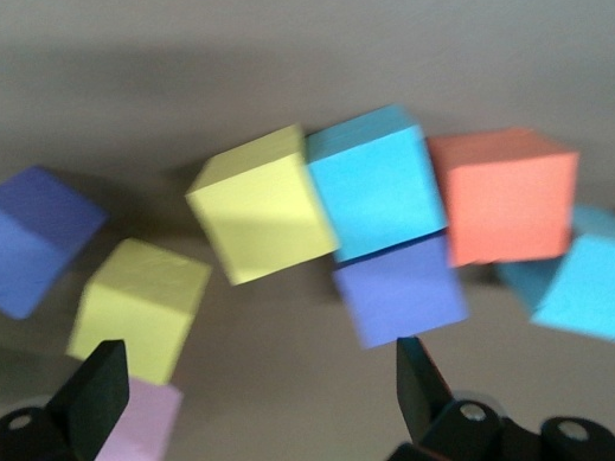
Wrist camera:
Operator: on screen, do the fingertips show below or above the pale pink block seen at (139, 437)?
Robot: above
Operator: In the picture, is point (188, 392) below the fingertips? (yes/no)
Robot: yes
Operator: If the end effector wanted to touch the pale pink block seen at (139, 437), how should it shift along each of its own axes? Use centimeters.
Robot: left by 9.5 centimeters / down by 13.7 centimeters / forward by 13.8 centimeters
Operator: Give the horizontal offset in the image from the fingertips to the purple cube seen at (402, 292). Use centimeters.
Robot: right by 7.5 centimeters
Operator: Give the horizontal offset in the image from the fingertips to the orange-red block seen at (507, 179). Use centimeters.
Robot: right by 12.3 centimeters
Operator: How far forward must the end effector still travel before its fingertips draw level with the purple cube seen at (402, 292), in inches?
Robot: 3.8 inches
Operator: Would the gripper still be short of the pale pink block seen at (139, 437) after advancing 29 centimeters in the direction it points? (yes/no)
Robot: no
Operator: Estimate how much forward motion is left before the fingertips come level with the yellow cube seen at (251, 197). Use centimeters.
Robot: 8.1 centimeters
